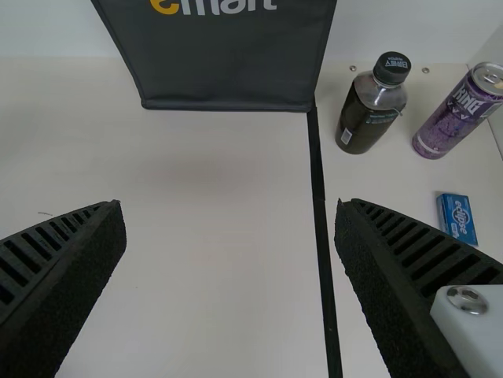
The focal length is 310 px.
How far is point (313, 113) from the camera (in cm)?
54.4
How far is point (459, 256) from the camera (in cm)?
7.6
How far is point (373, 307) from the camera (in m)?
0.082
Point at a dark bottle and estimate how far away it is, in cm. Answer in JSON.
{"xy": [372, 101], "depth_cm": 39.8}
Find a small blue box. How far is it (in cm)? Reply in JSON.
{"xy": [457, 217], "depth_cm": 44.4}
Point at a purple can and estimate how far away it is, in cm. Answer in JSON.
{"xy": [460, 109], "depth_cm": 40.6}
